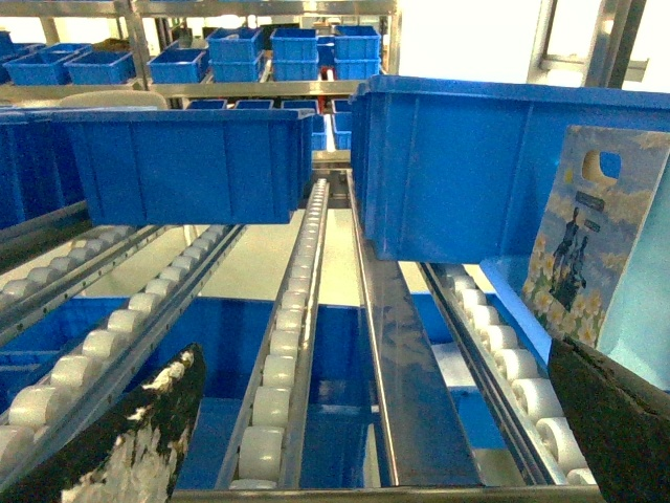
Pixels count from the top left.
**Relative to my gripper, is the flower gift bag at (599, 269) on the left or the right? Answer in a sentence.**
The answer is right.

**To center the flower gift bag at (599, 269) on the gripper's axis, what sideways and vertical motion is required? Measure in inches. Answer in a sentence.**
Move the gripper 6.0 inches to the right and 2.7 inches down.

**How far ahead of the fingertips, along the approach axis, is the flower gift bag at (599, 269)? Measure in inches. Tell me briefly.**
5.8 inches more.

